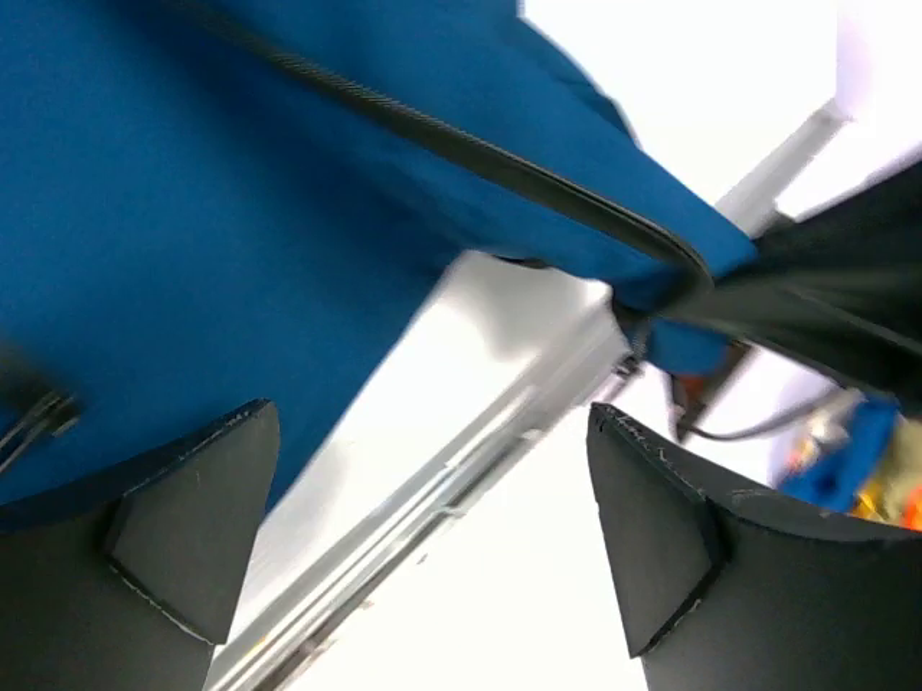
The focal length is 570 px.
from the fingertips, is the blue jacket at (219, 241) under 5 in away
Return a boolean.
True
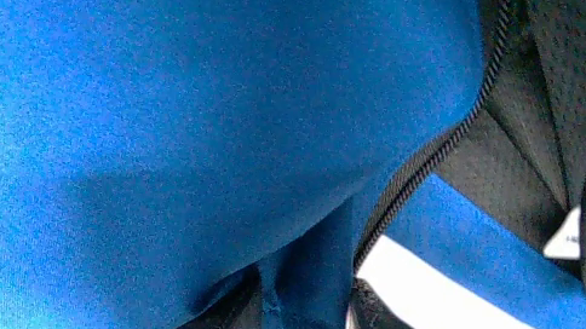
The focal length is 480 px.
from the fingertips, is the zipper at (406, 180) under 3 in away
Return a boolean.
True
